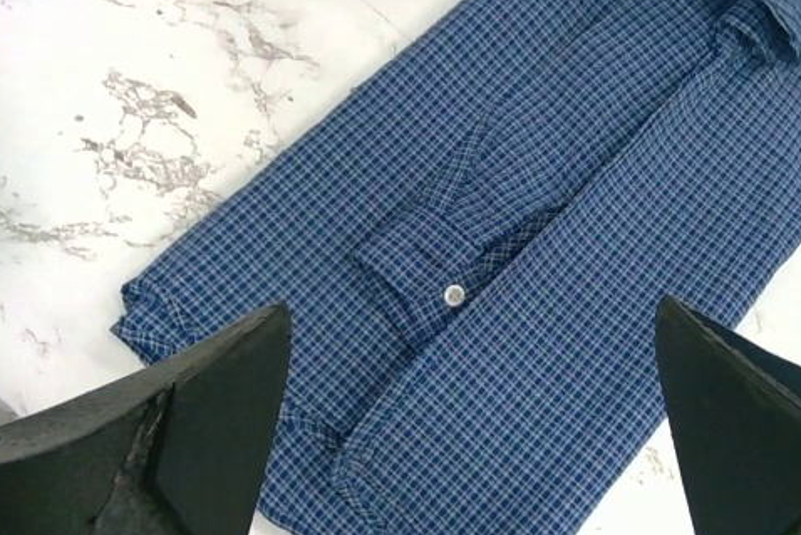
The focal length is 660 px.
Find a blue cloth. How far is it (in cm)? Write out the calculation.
Location: (629, 124)
Endpoints: (454, 10), (717, 319)
Size in pixels = sqrt((717 - 454)**2 + (319 - 10)**2) = 406 px
Actual size ~ 25.3 cm
Distance from the camera = focal length * actual size / size in pixels = 660 * 25.3 / 406 = 41.1 cm
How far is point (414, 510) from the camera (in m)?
0.349
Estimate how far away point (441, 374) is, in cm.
35.9
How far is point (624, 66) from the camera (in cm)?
42.5
